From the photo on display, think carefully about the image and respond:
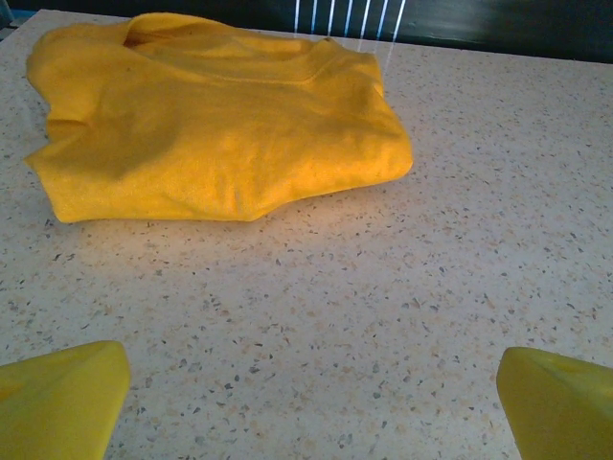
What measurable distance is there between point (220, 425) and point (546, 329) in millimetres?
161

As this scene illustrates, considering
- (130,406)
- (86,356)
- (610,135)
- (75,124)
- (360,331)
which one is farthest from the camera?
(610,135)

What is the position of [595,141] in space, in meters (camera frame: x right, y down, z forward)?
(0.240, -0.073, 0.307)

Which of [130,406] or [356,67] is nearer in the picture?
[130,406]

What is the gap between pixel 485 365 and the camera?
16.9 centimetres

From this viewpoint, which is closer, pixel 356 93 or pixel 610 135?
pixel 356 93

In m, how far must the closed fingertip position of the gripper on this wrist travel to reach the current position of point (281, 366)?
0.07

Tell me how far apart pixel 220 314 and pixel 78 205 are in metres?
0.09

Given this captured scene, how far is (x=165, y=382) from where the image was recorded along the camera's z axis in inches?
5.92

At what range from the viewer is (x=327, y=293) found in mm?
186

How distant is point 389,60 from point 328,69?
163 millimetres

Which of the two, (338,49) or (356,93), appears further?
(338,49)

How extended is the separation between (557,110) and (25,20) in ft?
1.75

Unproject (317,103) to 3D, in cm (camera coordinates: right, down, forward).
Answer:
(0.7, -7.6, 22.4)

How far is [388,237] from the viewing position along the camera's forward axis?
0.21 meters

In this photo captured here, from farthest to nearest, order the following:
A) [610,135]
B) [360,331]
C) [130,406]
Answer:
[610,135]
[360,331]
[130,406]

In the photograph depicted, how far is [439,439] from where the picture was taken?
14.7cm

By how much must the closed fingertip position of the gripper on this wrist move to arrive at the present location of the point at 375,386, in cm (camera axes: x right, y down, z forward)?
(2.8, 3.3, 6.5)

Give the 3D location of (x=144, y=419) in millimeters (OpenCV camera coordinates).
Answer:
(-62, 72, 141)

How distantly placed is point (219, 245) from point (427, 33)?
361mm

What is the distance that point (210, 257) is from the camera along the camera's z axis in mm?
193

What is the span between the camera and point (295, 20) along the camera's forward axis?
40.1 centimetres

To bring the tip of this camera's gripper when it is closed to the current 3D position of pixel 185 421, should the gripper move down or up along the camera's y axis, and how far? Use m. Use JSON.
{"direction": "down", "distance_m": 0.039}

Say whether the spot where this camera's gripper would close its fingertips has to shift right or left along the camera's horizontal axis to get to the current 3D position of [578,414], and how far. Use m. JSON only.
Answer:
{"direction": "right", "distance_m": 0.048}

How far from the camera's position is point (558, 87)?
1.204 ft

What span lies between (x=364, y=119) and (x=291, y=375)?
0.15m

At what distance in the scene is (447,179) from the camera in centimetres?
25.4
